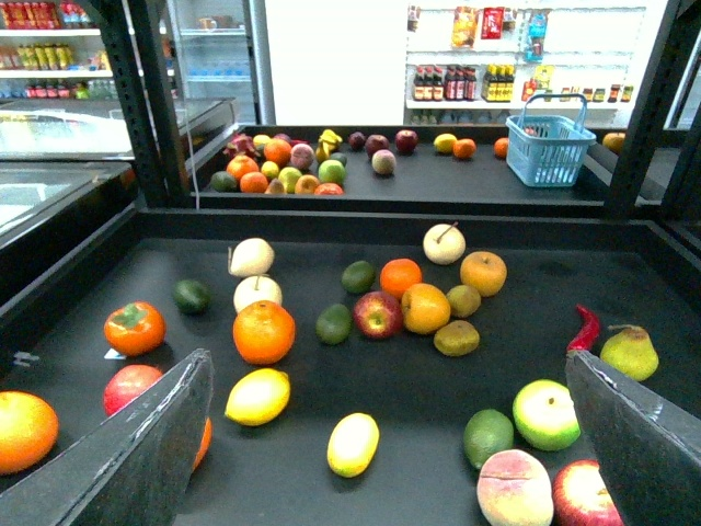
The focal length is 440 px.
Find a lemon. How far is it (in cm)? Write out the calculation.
Pixel: (259, 397)
Edges: (250, 426), (267, 368)
Size in the image = √((267 − 250)² + (426 − 368)²) = 60 px
Actual size ≈ 7.9 cm
Depth = focal length × actual size ÷ size in the image = 440 × 7.9 ÷ 60 = 57.9 cm
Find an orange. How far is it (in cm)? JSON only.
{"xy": [265, 331], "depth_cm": 66.0}
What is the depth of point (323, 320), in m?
0.72
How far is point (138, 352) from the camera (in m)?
0.69
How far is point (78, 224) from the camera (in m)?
0.90
